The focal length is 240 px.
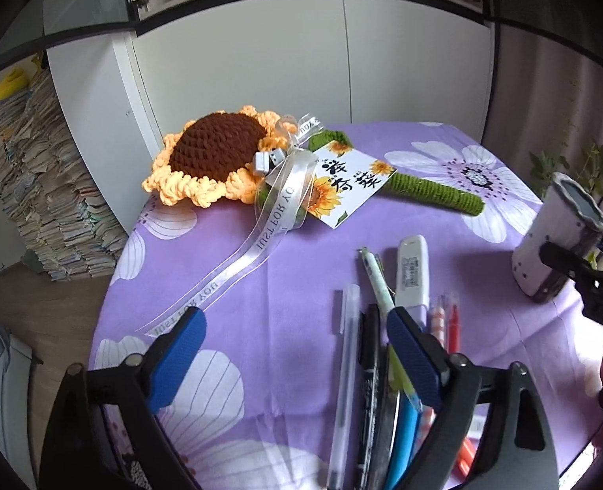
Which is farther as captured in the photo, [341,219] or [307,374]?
[341,219]

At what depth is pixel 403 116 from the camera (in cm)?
59.5

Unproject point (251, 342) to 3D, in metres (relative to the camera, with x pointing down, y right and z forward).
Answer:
(0.068, -0.035, 0.158)

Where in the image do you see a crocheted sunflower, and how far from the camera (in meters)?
(216, 159), 0.242 meters

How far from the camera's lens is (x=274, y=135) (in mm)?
259

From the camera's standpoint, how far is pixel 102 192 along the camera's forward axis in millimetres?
535

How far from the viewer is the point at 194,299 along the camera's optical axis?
187mm

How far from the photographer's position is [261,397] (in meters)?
0.130

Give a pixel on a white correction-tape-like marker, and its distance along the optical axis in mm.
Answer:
(412, 275), 163 mm

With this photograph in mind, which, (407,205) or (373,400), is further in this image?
(407,205)

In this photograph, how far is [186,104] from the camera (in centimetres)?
48.9

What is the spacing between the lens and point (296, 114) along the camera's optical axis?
0.564 meters

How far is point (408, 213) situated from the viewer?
9.10 inches

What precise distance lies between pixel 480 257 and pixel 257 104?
57.3cm

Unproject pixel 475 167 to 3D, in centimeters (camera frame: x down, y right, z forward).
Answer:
(-11.5, 26.1, 28.1)

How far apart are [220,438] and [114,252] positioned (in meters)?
1.033

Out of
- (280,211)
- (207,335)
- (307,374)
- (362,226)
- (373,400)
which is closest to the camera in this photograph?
(373,400)

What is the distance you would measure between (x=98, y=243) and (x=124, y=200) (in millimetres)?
396

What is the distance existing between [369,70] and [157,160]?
548mm

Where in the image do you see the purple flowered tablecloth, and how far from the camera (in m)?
(298, 269), 0.198 m
